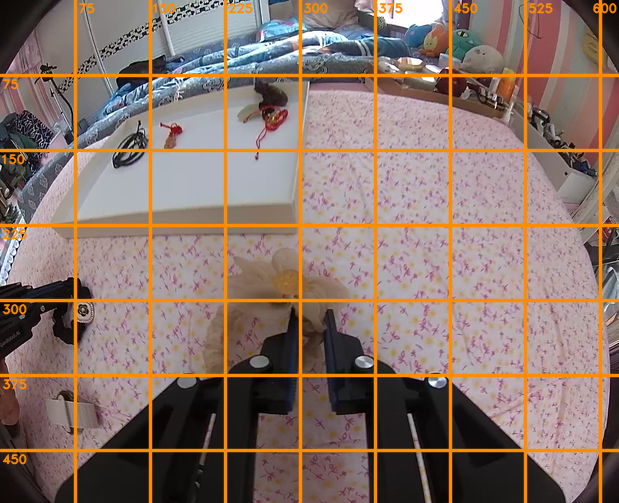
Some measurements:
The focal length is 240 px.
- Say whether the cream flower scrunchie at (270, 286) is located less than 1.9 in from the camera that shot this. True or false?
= false
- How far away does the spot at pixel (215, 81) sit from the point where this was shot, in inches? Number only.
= 20.0
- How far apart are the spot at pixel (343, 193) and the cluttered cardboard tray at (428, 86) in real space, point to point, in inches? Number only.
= 16.4
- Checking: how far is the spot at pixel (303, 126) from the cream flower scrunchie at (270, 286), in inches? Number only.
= 6.1
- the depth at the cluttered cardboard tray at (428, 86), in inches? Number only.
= 14.4
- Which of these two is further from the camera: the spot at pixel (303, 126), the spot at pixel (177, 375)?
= spot at pixel (303, 126)
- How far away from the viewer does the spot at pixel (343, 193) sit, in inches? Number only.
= 7.7
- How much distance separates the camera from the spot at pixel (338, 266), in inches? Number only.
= 6.3
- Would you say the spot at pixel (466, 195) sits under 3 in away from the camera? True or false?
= false
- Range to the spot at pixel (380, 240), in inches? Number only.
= 6.7
